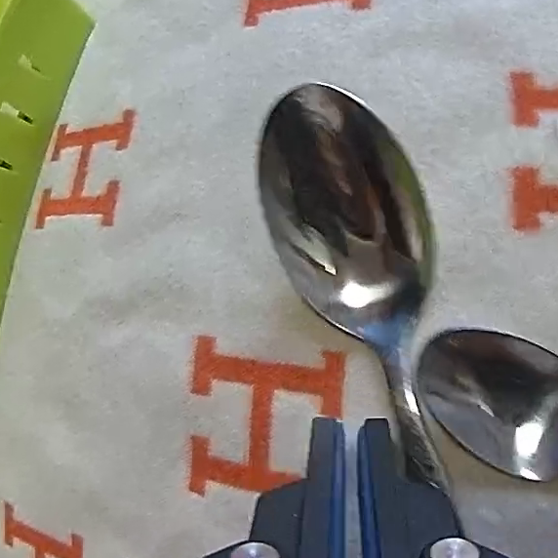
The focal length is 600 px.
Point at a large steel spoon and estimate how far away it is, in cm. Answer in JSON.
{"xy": [341, 194], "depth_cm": 13.8}
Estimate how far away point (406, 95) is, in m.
0.160
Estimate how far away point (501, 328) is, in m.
0.138
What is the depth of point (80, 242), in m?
0.199
